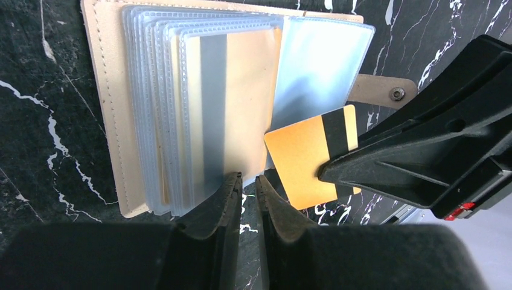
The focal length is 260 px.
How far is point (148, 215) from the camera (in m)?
0.153
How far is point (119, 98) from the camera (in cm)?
10.9
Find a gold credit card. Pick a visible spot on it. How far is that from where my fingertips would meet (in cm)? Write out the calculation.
Where the fingertips would meet: at (247, 178), depth ≈ 14.9 cm
Gold credit card: at (311, 141), depth ≈ 15.9 cm
Forward = object depth − fingertip depth = 15.9 − 14.9 = 1.0 cm
Right of the fingertips ≈ 3.9 cm
Down from the fingertips ≈ -2.1 cm
Total distance = √(forward² + right² + down²) = √(1.0² + 3.9² + (-2.1)²) = 4.5 cm
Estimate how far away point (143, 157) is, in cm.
12.3
